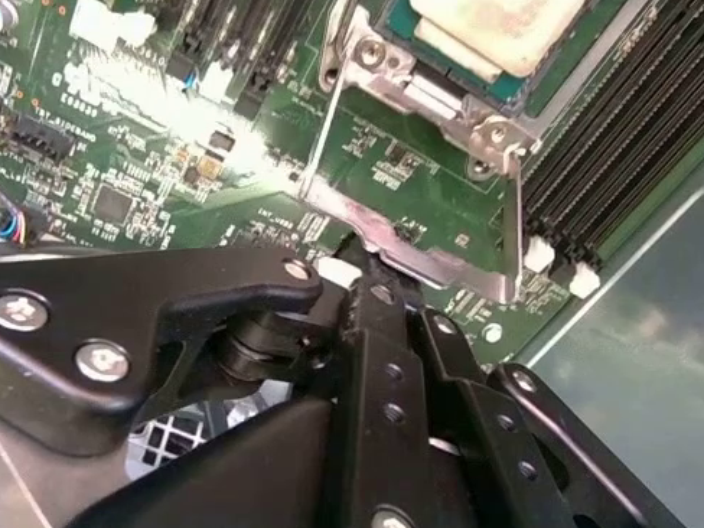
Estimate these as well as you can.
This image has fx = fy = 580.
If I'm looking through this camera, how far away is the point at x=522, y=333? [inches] Around 8.9 in.
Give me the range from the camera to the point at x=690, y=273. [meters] Looks like 0.181 m.
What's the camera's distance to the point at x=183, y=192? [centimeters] Looks like 19.2 cm.
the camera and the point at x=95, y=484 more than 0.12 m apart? No.
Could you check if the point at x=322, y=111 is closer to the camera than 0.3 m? Yes.
